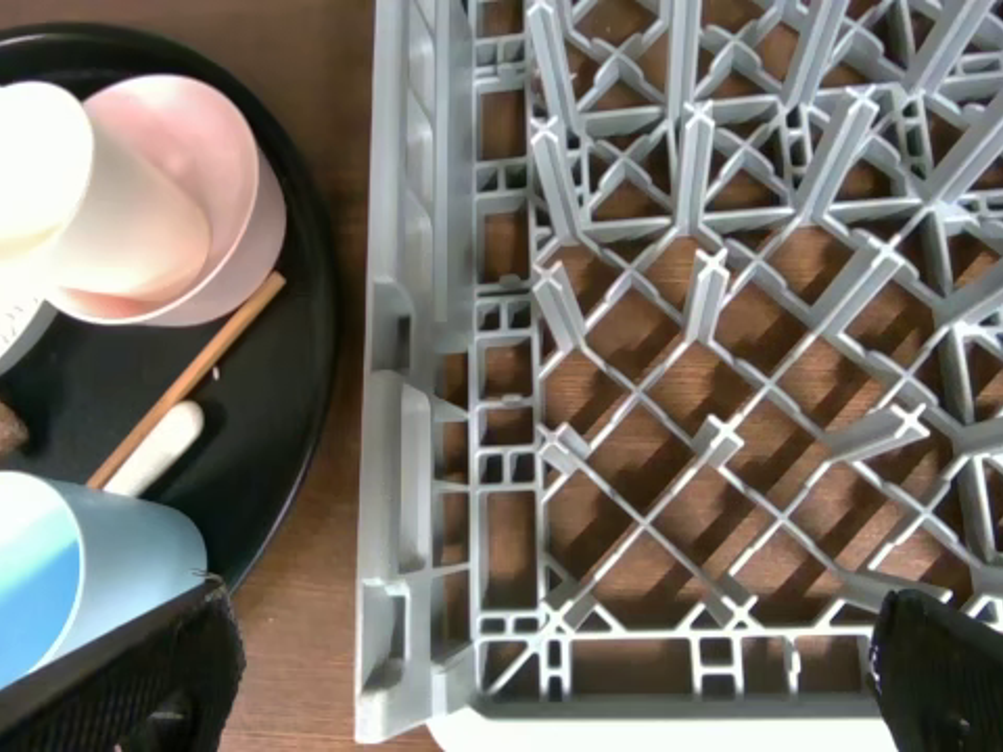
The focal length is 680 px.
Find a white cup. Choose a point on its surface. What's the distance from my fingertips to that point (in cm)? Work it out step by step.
Where the fingertips would meet: pixel (556, 623), depth ≈ 9.5 cm
White cup: pixel (59, 209), depth ≈ 26.0 cm
Forward = object depth - fingertip depth = 26.0 - 9.5 = 16.5 cm
Right of the fingertips ≈ -19.3 cm
Down from the fingertips ≈ -9.9 cm
Total distance = √(forward² + right² + down²) = √(16.5² + (-19.3)² + (-9.9)²) = 27.3 cm
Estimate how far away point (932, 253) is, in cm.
28.8
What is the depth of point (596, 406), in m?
0.304
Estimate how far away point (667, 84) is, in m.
0.273
